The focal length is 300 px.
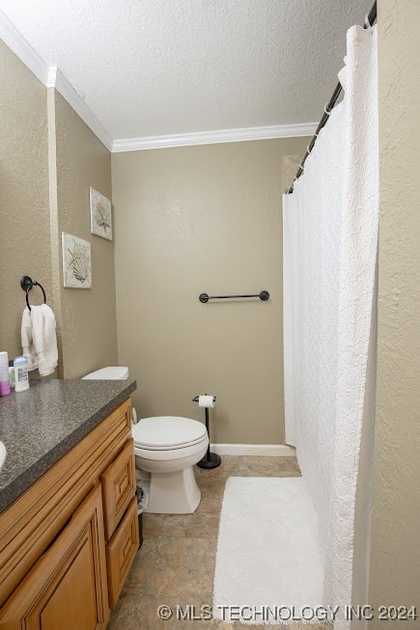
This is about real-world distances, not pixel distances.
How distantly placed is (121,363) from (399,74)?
2192 mm

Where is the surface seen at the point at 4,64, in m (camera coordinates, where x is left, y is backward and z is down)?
(0.87, -1.26, -1.06)

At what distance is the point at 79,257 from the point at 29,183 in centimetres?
44

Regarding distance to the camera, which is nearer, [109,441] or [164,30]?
[109,441]

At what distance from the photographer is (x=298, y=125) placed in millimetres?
2064

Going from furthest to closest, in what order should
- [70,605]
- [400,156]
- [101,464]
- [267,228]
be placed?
[267,228]
[101,464]
[70,605]
[400,156]

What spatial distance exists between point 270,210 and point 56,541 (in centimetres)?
209

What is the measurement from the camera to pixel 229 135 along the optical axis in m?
2.13

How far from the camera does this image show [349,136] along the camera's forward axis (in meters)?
0.84

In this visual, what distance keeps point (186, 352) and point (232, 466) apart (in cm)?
87

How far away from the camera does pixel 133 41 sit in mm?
1373

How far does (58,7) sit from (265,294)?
5.81 feet

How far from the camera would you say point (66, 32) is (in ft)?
4.36

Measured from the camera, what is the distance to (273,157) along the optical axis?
2133mm

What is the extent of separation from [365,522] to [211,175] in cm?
213

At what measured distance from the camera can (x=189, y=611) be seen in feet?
3.77

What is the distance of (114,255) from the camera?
7.45ft

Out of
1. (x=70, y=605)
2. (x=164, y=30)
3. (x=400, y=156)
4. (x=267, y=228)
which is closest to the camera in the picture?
(x=400, y=156)

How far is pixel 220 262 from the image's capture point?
7.24ft

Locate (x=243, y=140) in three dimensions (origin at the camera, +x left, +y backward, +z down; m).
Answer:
(-0.24, -2.14, -1.25)

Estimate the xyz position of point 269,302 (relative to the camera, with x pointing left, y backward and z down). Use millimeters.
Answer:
(-438, -2191, -92)

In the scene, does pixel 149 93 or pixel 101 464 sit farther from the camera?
pixel 149 93

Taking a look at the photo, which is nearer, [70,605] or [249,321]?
[70,605]
